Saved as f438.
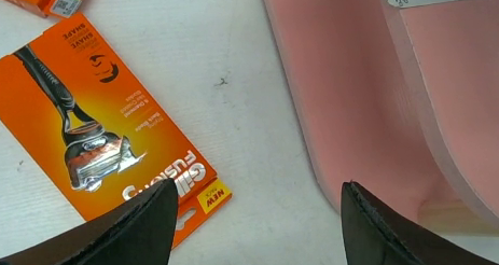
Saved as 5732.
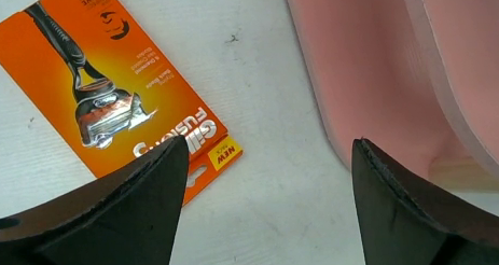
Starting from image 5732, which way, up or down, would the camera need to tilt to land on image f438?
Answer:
Up
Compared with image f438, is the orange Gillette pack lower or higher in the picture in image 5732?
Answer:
Higher
